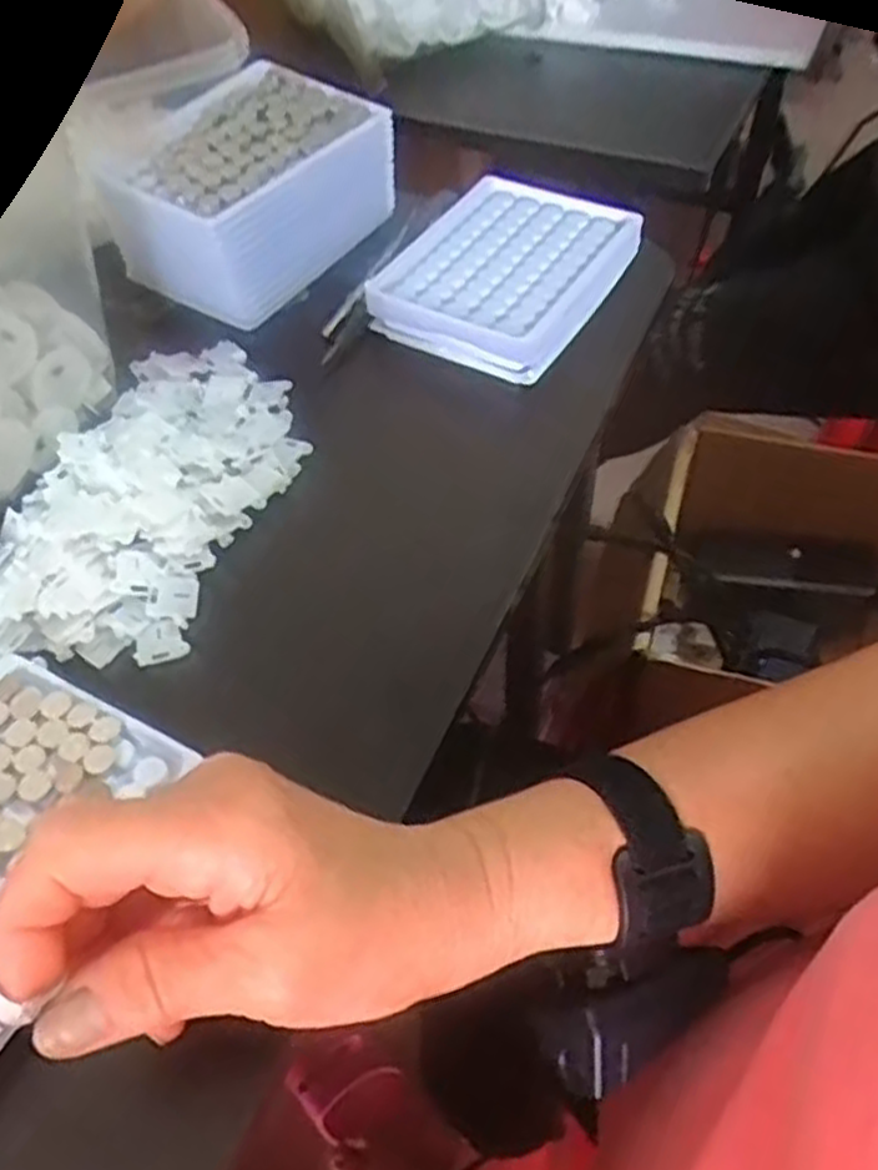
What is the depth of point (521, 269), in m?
0.47
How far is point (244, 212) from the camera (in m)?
0.45
